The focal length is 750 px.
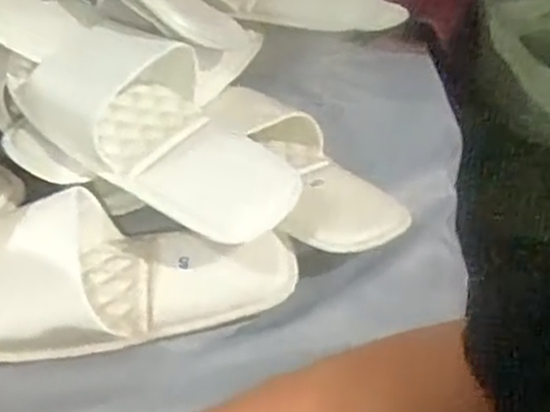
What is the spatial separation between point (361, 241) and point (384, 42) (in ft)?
0.854

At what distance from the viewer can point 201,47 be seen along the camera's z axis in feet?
1.646

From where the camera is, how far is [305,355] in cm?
43.3

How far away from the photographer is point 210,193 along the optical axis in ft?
1.501

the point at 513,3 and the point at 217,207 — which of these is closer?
the point at 217,207

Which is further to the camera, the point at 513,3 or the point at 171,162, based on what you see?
the point at 513,3

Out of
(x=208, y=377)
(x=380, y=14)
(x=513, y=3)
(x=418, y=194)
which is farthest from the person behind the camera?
(x=513, y=3)

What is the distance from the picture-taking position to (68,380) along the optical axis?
41.5 cm

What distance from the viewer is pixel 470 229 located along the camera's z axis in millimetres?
663

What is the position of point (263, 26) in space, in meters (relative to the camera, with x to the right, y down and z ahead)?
(-0.009, -0.142, 0.592)

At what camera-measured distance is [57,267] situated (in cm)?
41.9

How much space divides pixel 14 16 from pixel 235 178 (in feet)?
0.658

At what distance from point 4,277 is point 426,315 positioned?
250mm

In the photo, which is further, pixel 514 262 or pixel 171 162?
pixel 514 262

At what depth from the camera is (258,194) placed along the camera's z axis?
460 mm

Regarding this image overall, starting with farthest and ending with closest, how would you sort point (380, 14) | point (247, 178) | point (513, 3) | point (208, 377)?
point (513, 3), point (380, 14), point (247, 178), point (208, 377)

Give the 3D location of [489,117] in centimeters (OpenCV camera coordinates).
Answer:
(19.4, -8.1, 69.0)

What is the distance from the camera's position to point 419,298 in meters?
0.468

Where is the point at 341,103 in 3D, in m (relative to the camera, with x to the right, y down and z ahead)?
(0.054, -0.083, 0.607)

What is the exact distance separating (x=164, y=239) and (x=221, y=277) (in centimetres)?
5.2

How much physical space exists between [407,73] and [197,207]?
279mm

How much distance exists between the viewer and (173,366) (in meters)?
0.426

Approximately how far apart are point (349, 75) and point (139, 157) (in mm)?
221
